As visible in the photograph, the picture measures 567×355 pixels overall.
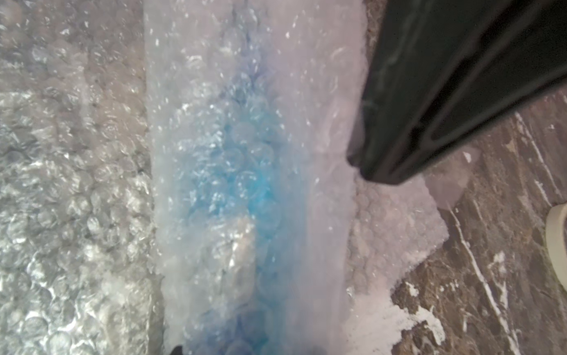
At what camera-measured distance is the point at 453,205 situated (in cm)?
24.7

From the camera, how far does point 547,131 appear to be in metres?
0.363

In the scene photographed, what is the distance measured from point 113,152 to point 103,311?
0.072 meters

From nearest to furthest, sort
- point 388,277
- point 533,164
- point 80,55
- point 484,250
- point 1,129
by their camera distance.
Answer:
point 1,129, point 80,55, point 388,277, point 484,250, point 533,164

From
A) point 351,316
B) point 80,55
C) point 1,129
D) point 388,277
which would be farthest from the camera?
point 388,277

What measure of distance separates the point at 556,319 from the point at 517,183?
116mm

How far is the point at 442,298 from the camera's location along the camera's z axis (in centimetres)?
21.2

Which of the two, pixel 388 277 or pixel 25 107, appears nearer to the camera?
pixel 25 107

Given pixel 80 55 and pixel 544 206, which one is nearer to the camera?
pixel 80 55

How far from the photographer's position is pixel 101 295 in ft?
0.369

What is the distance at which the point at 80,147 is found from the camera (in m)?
0.126

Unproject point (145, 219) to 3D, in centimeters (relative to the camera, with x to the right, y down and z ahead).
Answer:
(-7.1, 2.0, 13.1)

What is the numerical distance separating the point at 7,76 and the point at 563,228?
0.468 metres

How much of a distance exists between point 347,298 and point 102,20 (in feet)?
0.688

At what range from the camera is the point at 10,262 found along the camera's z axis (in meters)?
0.100

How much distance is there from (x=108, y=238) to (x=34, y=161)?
4.8cm

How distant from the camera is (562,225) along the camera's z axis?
0.319 m

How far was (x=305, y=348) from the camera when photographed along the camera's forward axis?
0.337 feet

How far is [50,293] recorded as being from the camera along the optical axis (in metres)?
0.103

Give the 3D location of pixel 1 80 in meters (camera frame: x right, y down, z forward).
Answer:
(-0.135, -0.044, 0.118)

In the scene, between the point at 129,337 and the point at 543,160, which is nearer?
the point at 129,337

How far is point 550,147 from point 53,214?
1.533 ft

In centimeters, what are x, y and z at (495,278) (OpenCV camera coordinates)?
(17.1, 7.9, 24.7)
